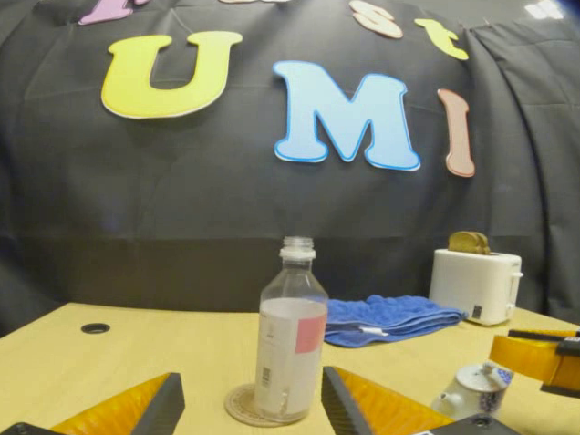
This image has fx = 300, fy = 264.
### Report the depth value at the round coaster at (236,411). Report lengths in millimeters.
about 242mm

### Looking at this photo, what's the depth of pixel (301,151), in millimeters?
about 666mm

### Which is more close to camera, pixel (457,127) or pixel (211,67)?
pixel (211,67)

